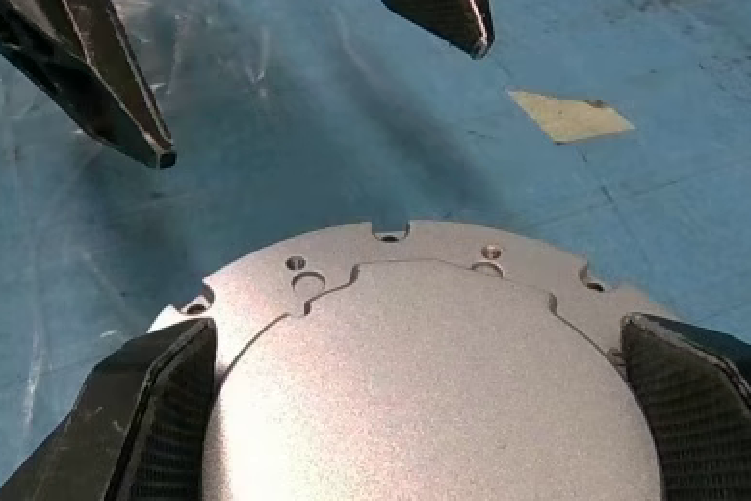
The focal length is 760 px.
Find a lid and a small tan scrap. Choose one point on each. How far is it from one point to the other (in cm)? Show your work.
Lid: pixel (436, 482), depth ≈ 8.4 cm
Small tan scrap: pixel (572, 116), depth ≈ 21.7 cm
Gap in the image plane ≈ 9.0 cm
Depth gap = 21.7 − 8.4 = 13.3 cm
Total distance = √(gap in the image plane² + depth gap²) = √(9.0² + 13.3²) = 16.1 cm
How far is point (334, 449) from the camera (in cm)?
8.7
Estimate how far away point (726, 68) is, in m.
0.236
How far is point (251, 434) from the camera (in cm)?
8.9
